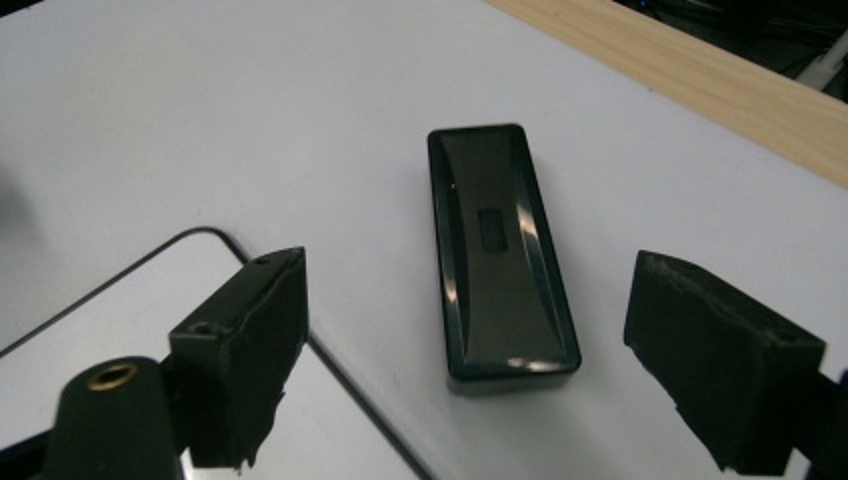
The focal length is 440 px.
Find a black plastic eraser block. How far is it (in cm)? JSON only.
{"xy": [511, 339], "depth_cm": 16.5}
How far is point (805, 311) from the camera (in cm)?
19.0
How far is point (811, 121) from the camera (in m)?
0.26
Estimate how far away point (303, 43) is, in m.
0.31
